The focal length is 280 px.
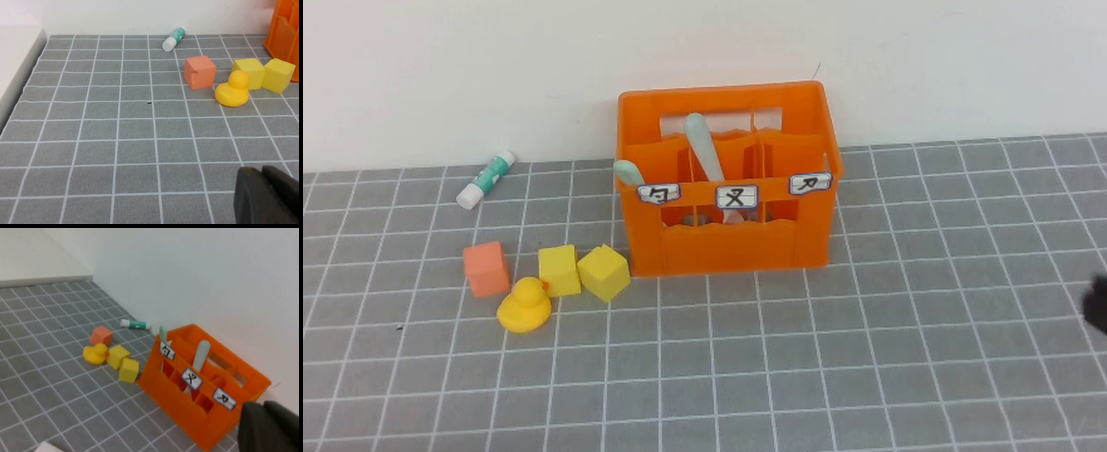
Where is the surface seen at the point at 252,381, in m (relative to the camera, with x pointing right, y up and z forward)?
(0.203, -0.070, 0.559)

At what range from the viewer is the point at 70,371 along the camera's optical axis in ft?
1.86

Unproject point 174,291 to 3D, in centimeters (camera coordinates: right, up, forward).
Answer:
(6.3, 13.8, 70.8)

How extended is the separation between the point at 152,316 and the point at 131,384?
249 mm

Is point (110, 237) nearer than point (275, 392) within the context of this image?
No

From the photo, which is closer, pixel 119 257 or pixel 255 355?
pixel 255 355

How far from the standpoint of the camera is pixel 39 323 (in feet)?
2.17

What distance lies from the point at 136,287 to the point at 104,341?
0.23m

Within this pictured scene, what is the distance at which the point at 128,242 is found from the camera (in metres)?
0.78

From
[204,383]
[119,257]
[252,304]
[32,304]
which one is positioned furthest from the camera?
[119,257]

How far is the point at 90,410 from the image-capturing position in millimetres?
507

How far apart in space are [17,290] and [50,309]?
0.11 metres

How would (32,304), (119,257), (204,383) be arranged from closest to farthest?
(204,383), (32,304), (119,257)

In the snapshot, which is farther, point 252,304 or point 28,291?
point 28,291

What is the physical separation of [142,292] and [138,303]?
0.04 meters

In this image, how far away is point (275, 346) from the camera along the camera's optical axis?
1.850 ft

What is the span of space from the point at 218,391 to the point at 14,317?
479mm

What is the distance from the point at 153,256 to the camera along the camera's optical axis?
73.1 cm

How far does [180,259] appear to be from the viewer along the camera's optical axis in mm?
676

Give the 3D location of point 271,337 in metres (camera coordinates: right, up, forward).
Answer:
(0.243, 0.018, 0.566)

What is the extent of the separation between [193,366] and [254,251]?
9.90 inches

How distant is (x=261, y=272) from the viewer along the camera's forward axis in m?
0.55

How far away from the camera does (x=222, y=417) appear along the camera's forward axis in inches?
18.67
